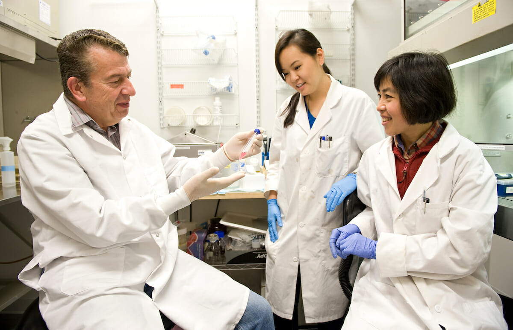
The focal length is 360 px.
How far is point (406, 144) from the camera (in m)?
1.15
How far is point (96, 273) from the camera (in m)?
1.00
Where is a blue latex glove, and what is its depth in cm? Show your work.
Location: (273, 219)
Endpoints: (272, 198), (274, 242)
Size in pixels = sqrt((274 - 272)**2 + (242 - 198)**2) = 44 px
Real size ~ 17.7 cm
Depth = focal length * real size / size in pixels = 360 * 17.7 / 44 = 144.8 cm
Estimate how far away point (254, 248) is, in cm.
184.5
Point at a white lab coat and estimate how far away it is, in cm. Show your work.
Location: (308, 201)
Endpoints: (290, 317), (335, 80)
Size in pixels = sqrt((335 - 290)**2 + (317 - 80)**2) = 241 px
Real size ~ 93.6 cm
Depth = focal length * real size / size in pixels = 360 * 93.6 / 241 = 139.8 cm
